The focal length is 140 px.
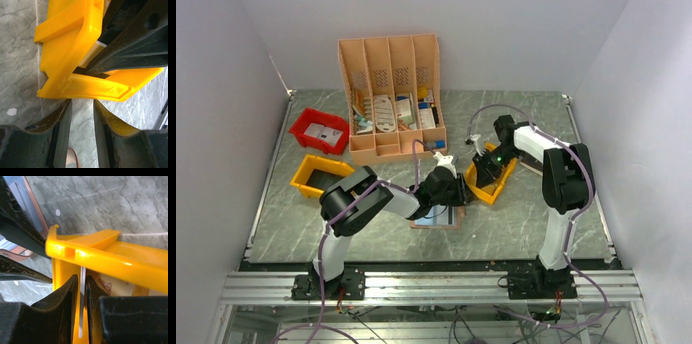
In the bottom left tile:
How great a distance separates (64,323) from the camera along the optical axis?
0.236 ft

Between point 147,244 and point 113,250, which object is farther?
point 147,244

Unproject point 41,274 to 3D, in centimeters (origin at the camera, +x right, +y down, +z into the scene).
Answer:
(-4.4, 1.5, 15.0)

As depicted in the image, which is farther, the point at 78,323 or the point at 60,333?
the point at 78,323

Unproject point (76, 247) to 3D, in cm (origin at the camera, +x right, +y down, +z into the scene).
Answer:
(-0.4, -0.7, 7.5)

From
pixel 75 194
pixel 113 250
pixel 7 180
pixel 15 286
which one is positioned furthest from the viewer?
pixel 15 286

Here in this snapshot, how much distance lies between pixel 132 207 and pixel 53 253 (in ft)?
0.284

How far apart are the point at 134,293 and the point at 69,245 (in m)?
0.088

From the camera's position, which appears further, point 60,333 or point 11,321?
point 60,333

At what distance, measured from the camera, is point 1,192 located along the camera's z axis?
107mm

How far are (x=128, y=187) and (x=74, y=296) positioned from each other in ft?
0.352

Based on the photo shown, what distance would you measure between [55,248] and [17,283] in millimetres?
208

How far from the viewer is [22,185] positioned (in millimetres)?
170

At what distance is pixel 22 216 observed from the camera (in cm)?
12.5

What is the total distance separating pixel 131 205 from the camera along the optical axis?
0.412 ft

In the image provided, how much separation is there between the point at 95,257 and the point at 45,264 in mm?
148

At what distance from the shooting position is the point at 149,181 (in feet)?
0.373

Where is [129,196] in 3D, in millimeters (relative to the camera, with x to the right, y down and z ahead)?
(40, -56, 124)

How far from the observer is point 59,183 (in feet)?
0.504

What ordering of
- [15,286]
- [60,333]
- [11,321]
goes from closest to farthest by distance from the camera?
[11,321], [60,333], [15,286]

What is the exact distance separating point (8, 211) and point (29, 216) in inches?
2.41

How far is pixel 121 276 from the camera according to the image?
0.066 metres

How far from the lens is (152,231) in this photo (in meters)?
0.124
